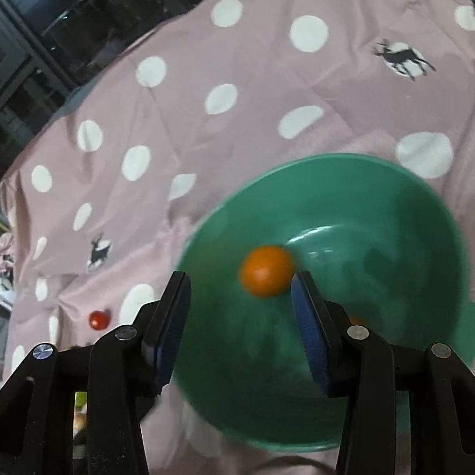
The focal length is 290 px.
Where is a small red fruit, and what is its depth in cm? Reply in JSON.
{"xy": [99, 321], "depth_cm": 32.5}
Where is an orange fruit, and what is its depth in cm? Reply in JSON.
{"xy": [268, 271], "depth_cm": 21.7}
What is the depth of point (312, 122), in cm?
36.1
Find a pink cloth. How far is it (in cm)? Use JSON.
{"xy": [338, 92], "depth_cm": 37.6}
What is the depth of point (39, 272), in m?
0.524
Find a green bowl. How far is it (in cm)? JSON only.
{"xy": [423, 220], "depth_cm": 16.2}
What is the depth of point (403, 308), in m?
0.175
